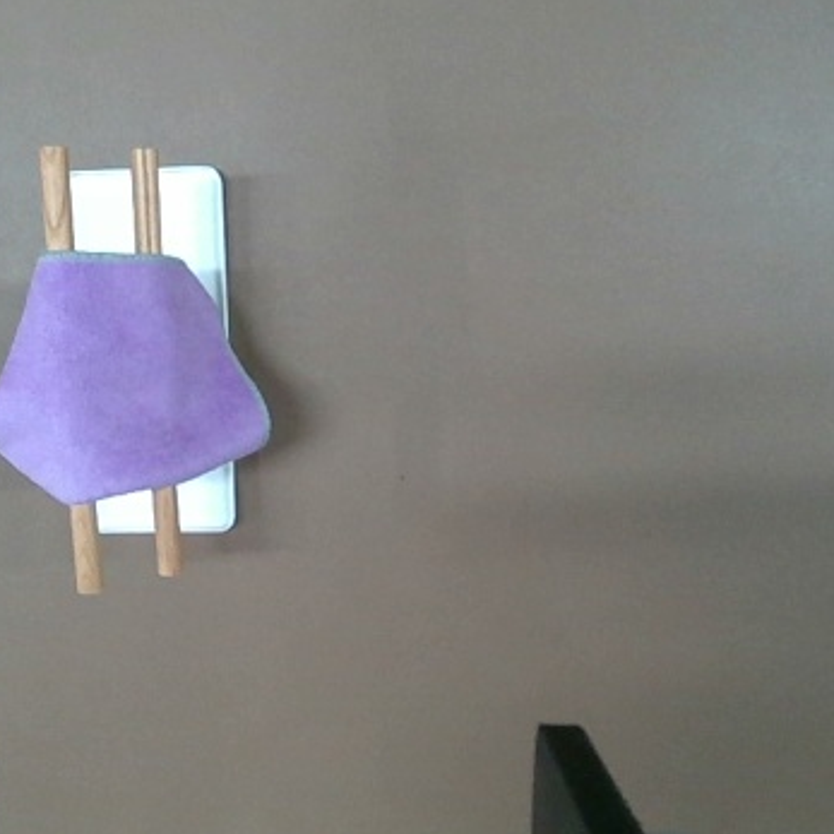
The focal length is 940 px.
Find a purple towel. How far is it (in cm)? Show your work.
Position in the image: (126, 395)
Endpoints: (50, 256), (148, 485)
Size in pixels = sqrt((148 - 50)^2 + (485 - 256)^2) = 249 px
Actual size ≈ 13.2 cm
Depth = focal length * actual size / size in pixels = 940 * 13.2 / 249 = 49.8 cm
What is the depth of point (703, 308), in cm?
59.2
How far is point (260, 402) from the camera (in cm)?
55.2
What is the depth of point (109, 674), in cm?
65.9
